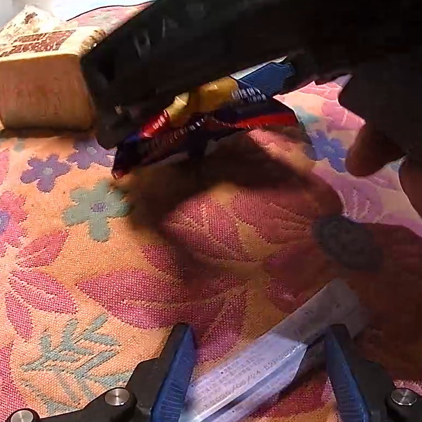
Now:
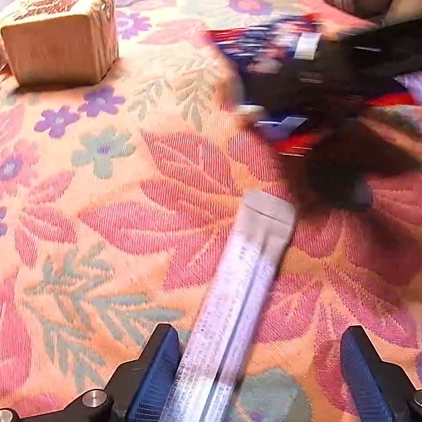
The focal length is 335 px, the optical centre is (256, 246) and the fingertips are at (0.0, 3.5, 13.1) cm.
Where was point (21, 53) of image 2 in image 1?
[7, 92]
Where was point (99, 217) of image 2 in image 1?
[99, 285]
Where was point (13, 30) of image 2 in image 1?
out of view
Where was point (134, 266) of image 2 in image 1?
[142, 342]
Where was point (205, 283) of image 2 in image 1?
[220, 358]
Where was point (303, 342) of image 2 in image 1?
[325, 412]
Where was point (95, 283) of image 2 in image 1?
[100, 360]
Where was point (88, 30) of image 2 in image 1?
[78, 72]
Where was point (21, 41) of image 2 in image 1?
[7, 79]
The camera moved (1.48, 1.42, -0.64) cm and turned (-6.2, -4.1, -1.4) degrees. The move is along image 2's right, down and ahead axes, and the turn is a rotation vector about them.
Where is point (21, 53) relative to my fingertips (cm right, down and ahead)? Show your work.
In image 1: (7, 92)
Lens distortion: too large to triangulate
Estimated depth: about 14.8 cm
Right of the camera: about -15.0 cm
Down from the camera: about -12.4 cm
Offset = (right, down, depth) - fingertips = (-15.0, -12.4, 14.8) - (0.0, 3.5, 13.1) = (-15.0, -15.9, 1.7) cm
If I closed now, would that point be between the fingertips? no
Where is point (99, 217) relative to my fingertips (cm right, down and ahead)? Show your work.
In image 1: (99, 285)
Lens distortion: large, but it has little effect on this depth
With the camera's turn undone = (99, 285) rotated by (6.2, 4.1, 1.4) degrees = (128, 245)
Shift in x = 128 - 99 = 29 px
Pixels from centre = 128 - 256 = -128 px
Depth = (focal length * move right - pixels from centre * move ahead) / shift = (335 * 1.48 - (-128) * (-0.64)) / 29 = (495.8 - 81.92) / 29 = 413.88 / 29 = 14.3 cm
Right of the camera: about -7.3 cm
Down from the camera: about -1.4 cm
Offset = (right, down, depth) - fingertips = (-7.3, -1.4, 14.3) - (0.0, 3.5, 13.1) = (-7.3, -4.9, 1.2) cm
If I closed now, would that point be between the fingertips? no
